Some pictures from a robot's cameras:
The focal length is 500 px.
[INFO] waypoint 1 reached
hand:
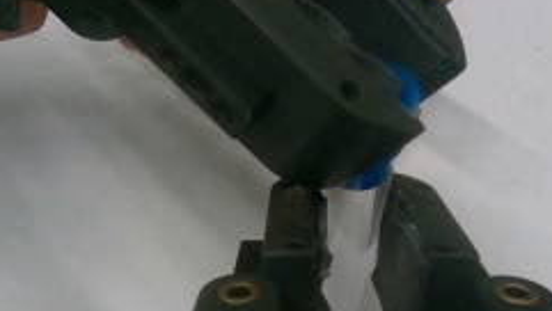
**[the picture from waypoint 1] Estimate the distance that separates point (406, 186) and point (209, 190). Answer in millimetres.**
154

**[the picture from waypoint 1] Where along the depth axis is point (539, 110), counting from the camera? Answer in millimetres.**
270

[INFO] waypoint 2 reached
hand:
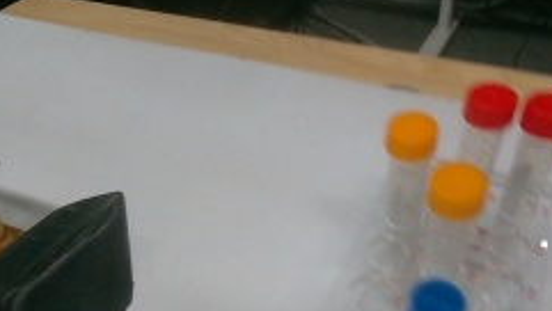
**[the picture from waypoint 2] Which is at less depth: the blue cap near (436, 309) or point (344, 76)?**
blue cap near (436, 309)

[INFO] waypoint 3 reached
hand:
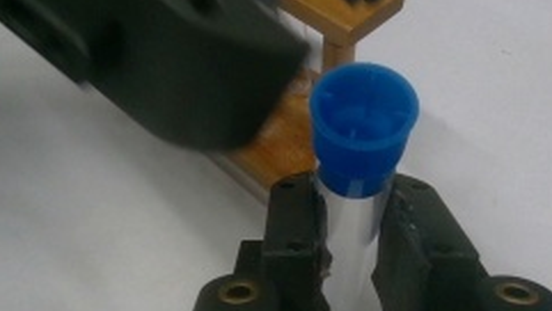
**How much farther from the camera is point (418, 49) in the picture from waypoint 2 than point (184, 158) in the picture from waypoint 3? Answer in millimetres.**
1395

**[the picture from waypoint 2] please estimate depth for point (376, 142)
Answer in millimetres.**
379

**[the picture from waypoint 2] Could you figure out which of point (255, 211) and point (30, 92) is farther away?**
point (30, 92)

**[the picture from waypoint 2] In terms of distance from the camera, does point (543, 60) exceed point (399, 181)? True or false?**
true

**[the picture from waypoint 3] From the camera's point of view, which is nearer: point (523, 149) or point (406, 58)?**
point (523, 149)

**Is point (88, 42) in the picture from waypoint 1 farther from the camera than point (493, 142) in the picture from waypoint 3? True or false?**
true

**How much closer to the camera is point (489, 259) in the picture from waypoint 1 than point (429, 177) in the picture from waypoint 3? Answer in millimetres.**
33

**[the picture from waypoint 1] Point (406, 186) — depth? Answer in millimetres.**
97

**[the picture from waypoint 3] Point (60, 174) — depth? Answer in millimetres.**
253

